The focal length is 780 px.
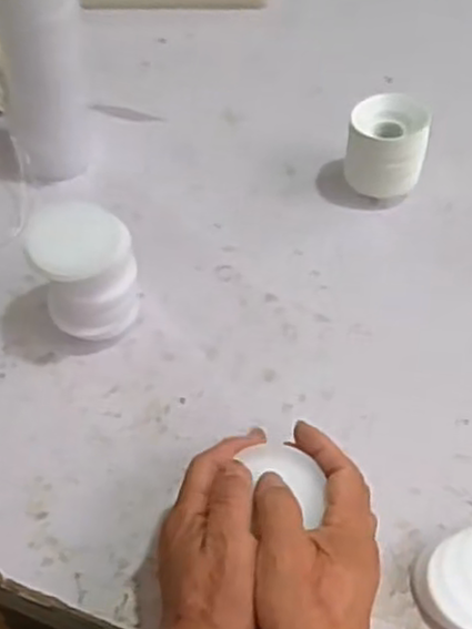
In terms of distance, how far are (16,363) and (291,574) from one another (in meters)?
0.277

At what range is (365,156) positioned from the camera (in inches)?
25.35

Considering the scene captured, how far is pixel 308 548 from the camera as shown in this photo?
388mm

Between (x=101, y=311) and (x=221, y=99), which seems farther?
(x=221, y=99)

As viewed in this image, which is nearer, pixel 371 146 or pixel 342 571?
pixel 342 571

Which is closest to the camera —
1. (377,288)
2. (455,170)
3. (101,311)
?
(101,311)

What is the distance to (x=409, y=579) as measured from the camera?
0.469 meters

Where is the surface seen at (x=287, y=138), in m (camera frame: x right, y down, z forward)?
(0.044, -0.156, 0.719)

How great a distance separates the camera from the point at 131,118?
72.3cm

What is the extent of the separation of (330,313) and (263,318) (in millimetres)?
50

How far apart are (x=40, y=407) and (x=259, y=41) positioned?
0.459 m

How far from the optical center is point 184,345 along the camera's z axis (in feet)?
1.876

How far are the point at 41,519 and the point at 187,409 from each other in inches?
4.89

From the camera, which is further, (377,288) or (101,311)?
(377,288)

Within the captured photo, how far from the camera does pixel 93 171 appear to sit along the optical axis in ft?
2.235

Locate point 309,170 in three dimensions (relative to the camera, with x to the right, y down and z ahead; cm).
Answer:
(6.1, -12.3, 69.6)

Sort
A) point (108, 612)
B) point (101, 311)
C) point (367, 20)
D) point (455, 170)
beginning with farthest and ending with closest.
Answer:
point (367, 20) > point (455, 170) > point (101, 311) > point (108, 612)

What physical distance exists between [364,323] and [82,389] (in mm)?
213

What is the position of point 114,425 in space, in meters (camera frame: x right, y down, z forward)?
(-0.083, 0.077, 0.528)

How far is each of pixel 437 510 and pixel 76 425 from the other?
0.241 metres

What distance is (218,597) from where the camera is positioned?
37.9cm

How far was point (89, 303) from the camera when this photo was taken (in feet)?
1.757

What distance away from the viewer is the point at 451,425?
537 millimetres
